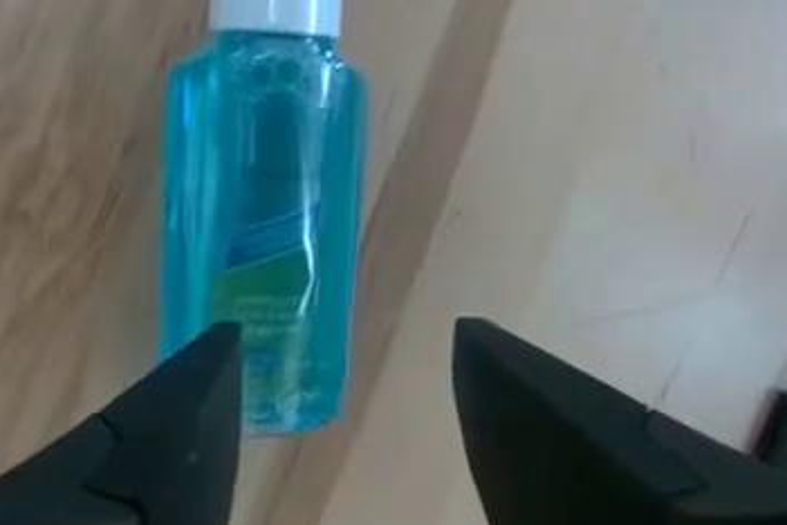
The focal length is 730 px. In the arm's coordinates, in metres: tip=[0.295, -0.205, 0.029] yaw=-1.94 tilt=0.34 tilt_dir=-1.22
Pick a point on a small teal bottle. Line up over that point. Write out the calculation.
Small teal bottle: at (265, 187)
Going straight down, the gripper lands at: (321, 310)
Gap right in the image ≈ -0.011 m
Gap up in the image ≈ 0.022 m
Image right, in the arm's axes = (cos(yaw), sin(yaw)) = (cos(-1.94), sin(-1.94)) = (-0.361, -0.933)
Image up, in the arm's axes = (-sin(yaw), cos(yaw)) = (0.933, -0.361)
Move = gap right × image right + gap up × image up = -0.011 × (-0.361, -0.933) + 0.022 × (0.933, -0.361) = (0.024, 0.002) m
Goal = tip + move = (0.295, -0.205) + (0.024, 0.002) = (0.319, -0.203) m
Length of the move = √(0.024² + 0.002²) = 0.024 m
Lined up before the move (within 0.02 m)? 0.024 ≥ 0.02, so no
